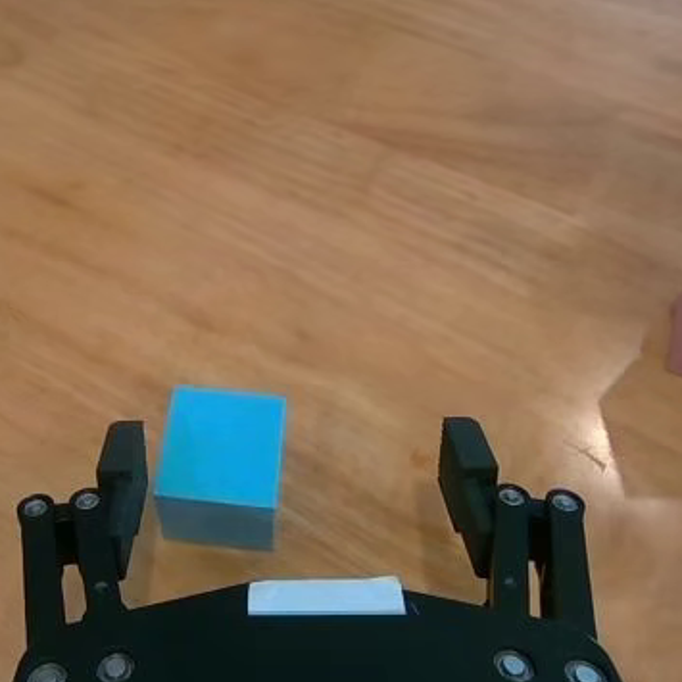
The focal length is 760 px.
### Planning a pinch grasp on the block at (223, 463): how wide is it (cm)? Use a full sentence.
To fit around the block at (223, 463), the fingers should spread 3.1 cm.

